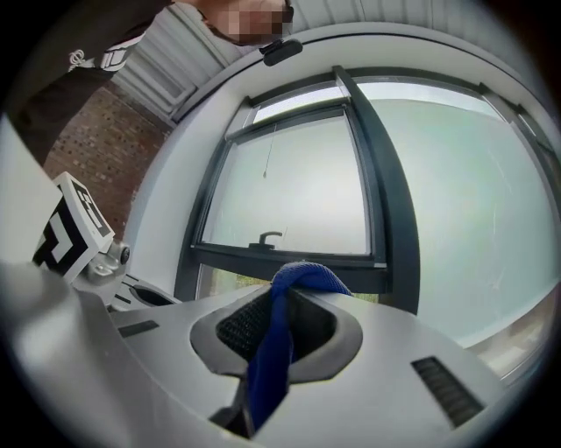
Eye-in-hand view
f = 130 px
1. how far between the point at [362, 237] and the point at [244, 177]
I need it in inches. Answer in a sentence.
The distance is about 26.5 inches.
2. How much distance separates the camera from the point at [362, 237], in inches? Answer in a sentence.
I'd say 15.9 inches.
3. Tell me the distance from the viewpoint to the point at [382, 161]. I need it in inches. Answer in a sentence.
The point at [382, 161] sits about 13.6 inches away.
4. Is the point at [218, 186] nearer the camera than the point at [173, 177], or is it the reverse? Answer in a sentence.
The point at [173, 177] is closest.
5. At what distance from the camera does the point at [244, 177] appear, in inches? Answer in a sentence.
The camera is 29.1 inches from the point at [244, 177].
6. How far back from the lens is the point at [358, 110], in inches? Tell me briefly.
18.2 inches, roughly.
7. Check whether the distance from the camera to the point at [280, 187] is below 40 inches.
yes
